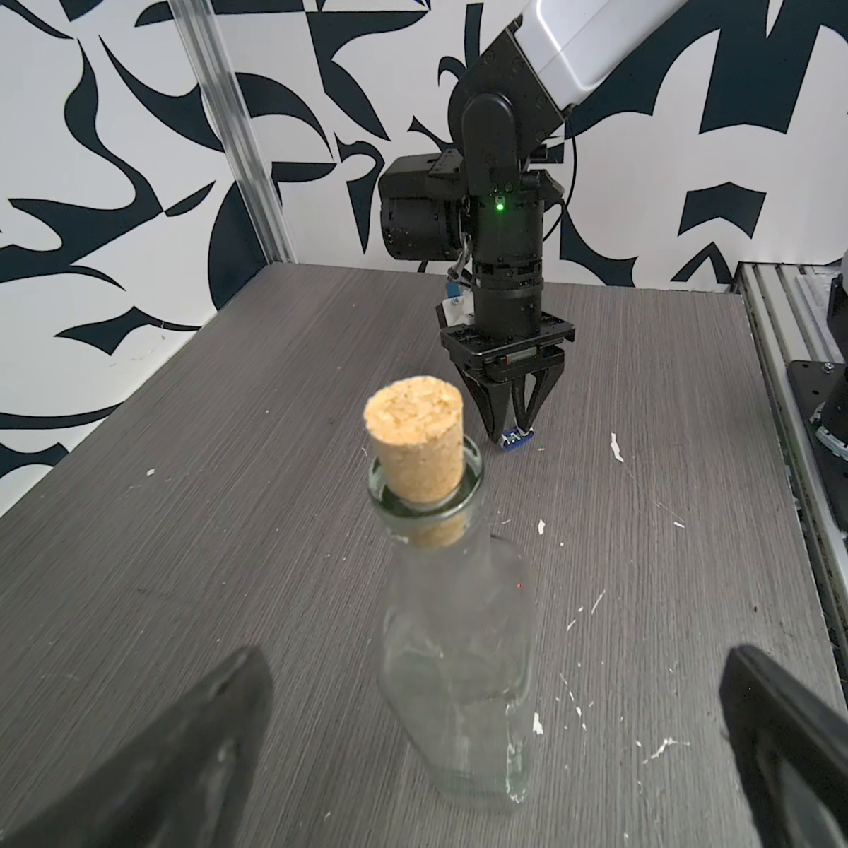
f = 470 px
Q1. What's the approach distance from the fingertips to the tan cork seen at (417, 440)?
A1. 2.6 cm

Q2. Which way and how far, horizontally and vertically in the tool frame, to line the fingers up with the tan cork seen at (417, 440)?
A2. left 1.5 cm, up 3.6 cm

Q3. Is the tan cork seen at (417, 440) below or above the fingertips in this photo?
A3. above

